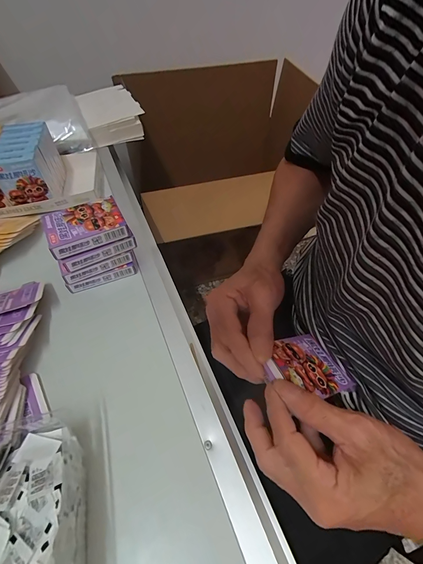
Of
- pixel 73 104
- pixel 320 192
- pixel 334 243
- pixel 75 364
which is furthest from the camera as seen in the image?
pixel 73 104

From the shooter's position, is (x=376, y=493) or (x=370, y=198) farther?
(x=370, y=198)

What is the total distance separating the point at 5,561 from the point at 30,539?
16 millimetres

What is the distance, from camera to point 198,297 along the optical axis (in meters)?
1.19

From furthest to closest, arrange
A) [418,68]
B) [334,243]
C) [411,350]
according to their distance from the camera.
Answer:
[334,243] > [411,350] > [418,68]

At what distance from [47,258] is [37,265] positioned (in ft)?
0.06

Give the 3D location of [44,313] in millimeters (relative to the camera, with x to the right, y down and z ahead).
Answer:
(-207, 40, 355)

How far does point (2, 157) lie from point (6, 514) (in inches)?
17.33

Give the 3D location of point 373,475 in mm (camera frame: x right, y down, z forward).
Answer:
(106, 126, 186)

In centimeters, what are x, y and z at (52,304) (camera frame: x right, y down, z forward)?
(-20.4, 2.9, 36.8)

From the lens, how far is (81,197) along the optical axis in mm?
476

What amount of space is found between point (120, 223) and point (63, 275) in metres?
0.10

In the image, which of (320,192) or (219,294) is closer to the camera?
(219,294)

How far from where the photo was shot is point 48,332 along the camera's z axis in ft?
1.13

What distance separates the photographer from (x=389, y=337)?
0.23 metres

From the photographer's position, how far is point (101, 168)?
1.842ft

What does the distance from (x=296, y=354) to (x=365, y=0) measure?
11.27 inches

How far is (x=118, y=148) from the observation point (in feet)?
2.17

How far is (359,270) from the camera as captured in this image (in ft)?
0.76

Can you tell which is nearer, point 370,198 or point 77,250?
point 370,198

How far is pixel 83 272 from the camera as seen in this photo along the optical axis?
36.6 centimetres

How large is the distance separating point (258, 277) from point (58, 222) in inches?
9.68

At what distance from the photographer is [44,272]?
0.40 metres
